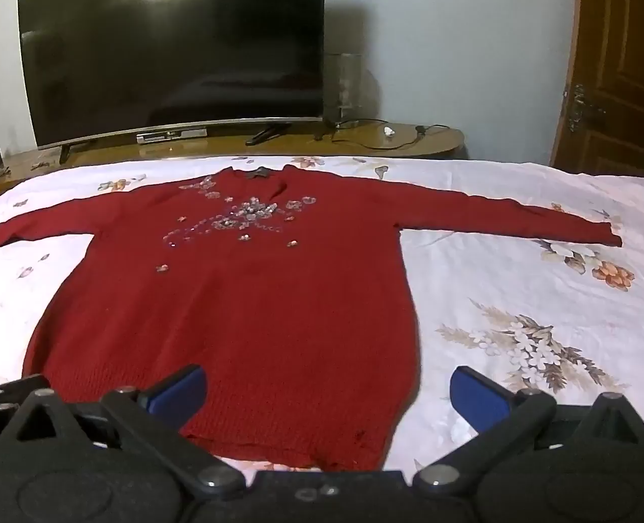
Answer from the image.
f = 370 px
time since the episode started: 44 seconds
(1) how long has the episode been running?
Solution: 44 seconds
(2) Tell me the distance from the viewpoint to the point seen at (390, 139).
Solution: 115.6 centimetres
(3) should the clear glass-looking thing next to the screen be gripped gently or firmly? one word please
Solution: gently
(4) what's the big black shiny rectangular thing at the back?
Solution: a flat-screen tv
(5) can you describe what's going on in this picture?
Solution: a red long-sleeved sweater is spread out on a white floral sheet, with a gripper's two jaws at the bottom of the view. behind it there's a large flat screen on a wooden stand, and a brown door is off to the right.
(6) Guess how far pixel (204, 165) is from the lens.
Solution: 72.7 centimetres
